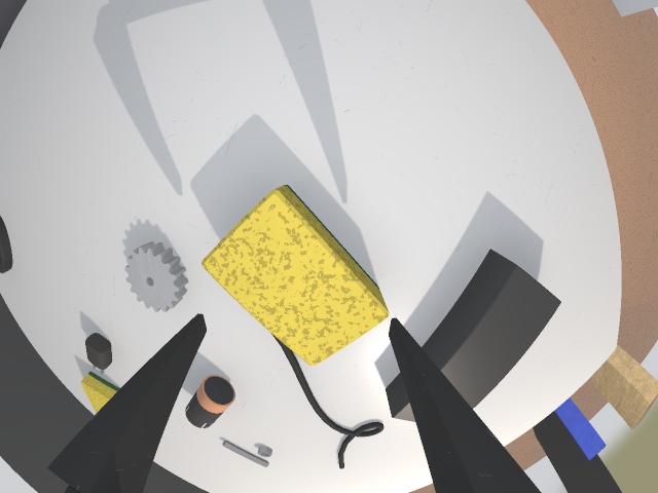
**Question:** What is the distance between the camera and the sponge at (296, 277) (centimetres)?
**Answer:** About 13.9 cm.

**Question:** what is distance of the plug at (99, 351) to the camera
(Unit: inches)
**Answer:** About 7.3 in.

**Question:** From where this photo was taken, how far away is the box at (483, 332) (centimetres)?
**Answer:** About 15.5 cm.

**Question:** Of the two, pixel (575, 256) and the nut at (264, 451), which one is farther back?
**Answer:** The nut at (264, 451).

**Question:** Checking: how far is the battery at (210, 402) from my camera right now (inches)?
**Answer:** About 7.1 in.

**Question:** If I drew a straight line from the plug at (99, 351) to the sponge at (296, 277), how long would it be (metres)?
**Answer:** About 0.248 m.

